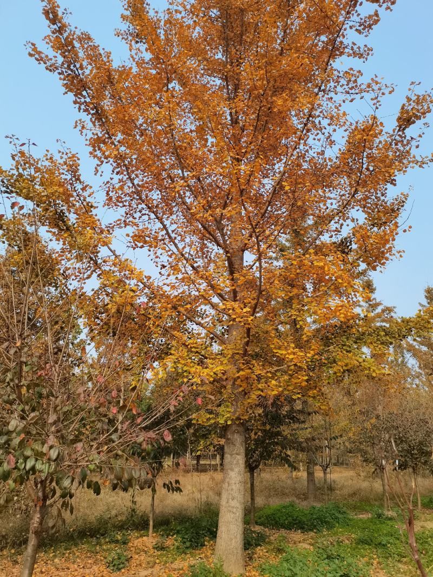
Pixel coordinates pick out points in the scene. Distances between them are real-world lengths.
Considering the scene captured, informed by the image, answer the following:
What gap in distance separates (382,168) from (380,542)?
8.40m

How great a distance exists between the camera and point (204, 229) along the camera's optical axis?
8.09m

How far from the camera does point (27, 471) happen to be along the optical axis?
306 centimetres

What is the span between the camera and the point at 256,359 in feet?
26.2

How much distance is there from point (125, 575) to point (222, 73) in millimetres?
10980

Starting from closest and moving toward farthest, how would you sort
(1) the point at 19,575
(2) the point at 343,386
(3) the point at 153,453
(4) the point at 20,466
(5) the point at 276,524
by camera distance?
(4) the point at 20,466
(1) the point at 19,575
(3) the point at 153,453
(5) the point at 276,524
(2) the point at 343,386

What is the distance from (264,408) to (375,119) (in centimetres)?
763

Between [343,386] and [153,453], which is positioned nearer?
[153,453]

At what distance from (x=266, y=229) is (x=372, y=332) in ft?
9.39

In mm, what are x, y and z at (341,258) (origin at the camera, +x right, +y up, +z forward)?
(2209, 537, 6887)

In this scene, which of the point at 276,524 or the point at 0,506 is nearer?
the point at 0,506

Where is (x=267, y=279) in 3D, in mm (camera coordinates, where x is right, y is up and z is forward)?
(942, 171, 7242)

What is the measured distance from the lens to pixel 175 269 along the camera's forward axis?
6777 mm

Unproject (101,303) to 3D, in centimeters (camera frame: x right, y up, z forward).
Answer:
(-217, -28, 735)

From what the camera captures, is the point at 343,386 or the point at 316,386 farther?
the point at 343,386

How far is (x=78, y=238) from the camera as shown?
20.6ft

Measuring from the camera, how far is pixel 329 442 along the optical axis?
1692 centimetres

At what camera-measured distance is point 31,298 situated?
482cm

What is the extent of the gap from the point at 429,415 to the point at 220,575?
52.5 ft

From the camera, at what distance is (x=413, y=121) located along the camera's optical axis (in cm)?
773

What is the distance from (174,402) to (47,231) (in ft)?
16.9

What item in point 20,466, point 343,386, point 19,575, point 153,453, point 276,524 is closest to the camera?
point 20,466

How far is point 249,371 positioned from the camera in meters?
6.26
